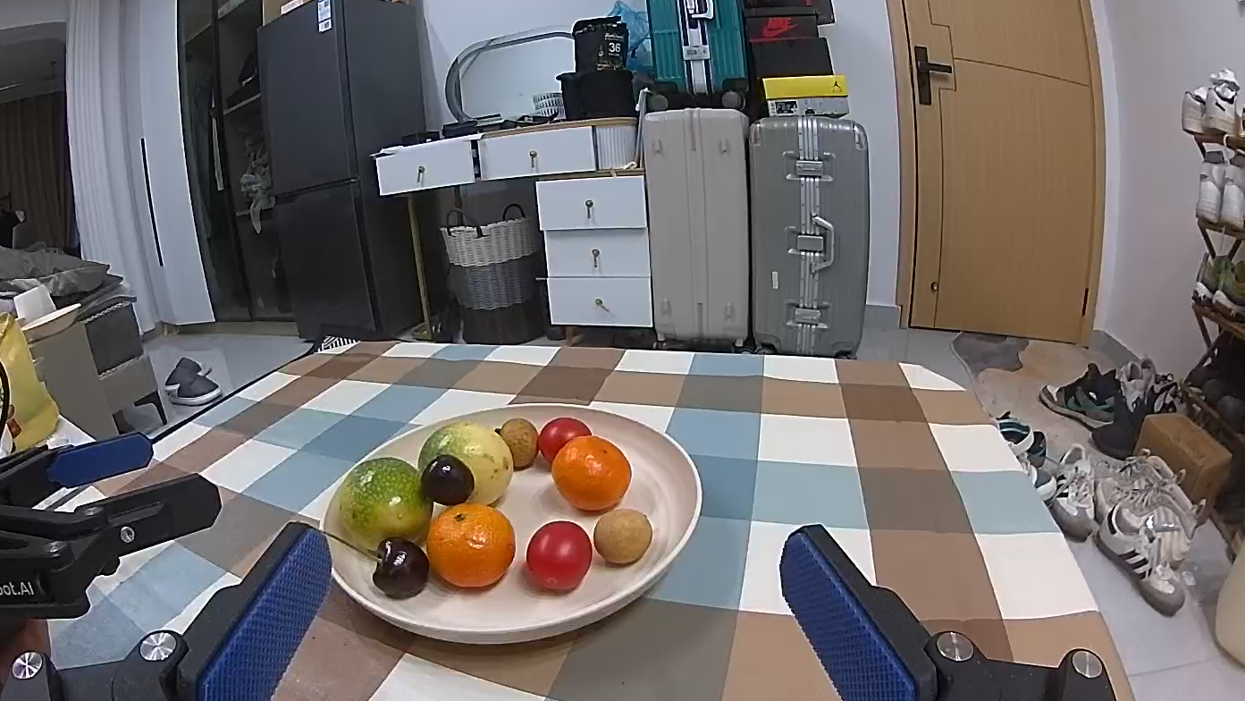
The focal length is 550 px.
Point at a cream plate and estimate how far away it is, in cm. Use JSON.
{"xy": [452, 612], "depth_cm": 24.6}
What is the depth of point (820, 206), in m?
1.423
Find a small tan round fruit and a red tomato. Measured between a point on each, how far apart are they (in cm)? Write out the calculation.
Small tan round fruit: pixel (621, 536), depth ≈ 26.3 cm
Red tomato: pixel (557, 556), depth ≈ 24.6 cm
Difference across the image ≈ 3.2 cm
Depth difference = 26.3 - 24.6 = 1.7 cm
Straight-line distance = sqrt(difference across the image^2 + depth difference^2) = sqrt(3.2^2 + 1.7^2) = 3.6 cm
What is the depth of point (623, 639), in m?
0.227
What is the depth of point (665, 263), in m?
1.732
